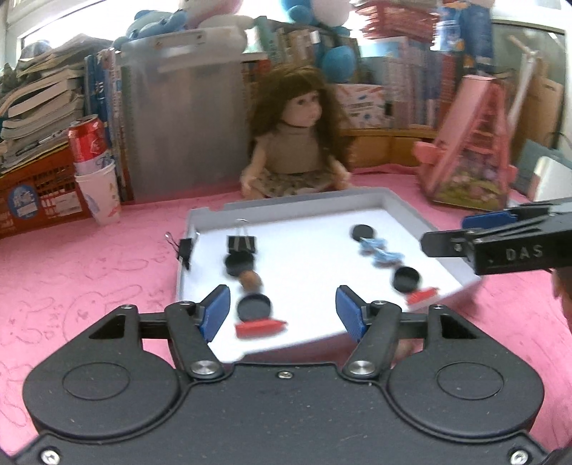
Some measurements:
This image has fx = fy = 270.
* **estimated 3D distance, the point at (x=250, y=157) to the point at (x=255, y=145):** 33mm
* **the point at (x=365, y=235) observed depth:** 341mm
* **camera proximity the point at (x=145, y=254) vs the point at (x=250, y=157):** The point at (x=145, y=254)
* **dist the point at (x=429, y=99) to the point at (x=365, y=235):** 495mm
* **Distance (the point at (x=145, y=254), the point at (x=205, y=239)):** 86mm
